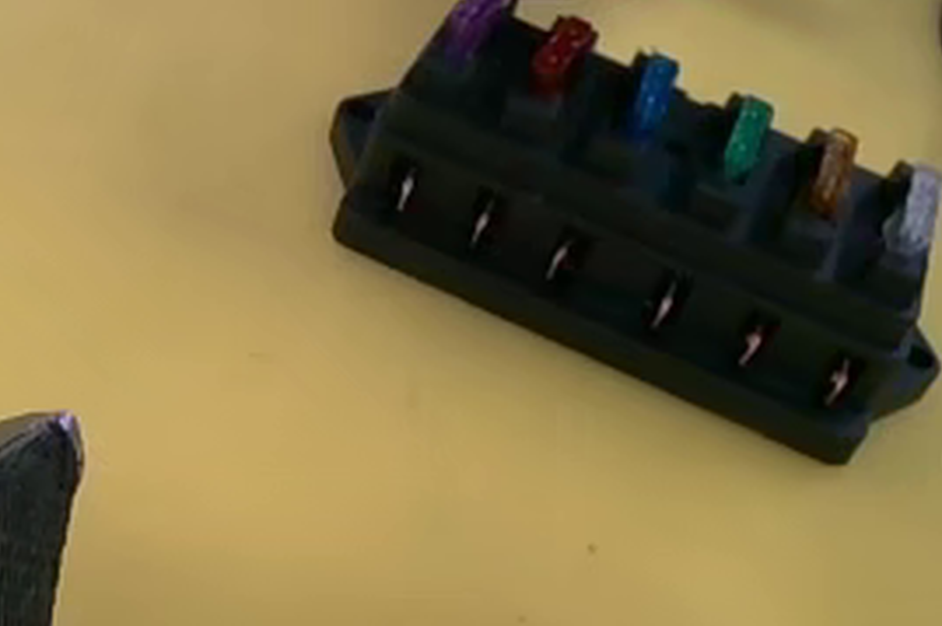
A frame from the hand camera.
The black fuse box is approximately 0.047 m in width.
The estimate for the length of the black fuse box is 0.105 m.
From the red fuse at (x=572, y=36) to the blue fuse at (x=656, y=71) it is 0.015 m.
